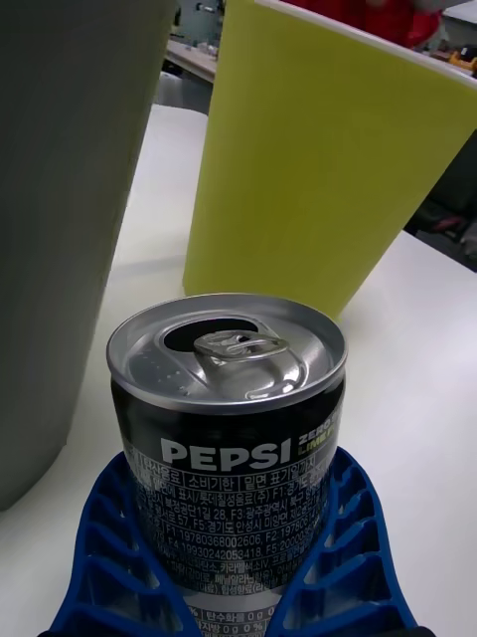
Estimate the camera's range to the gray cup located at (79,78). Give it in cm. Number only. 8.6
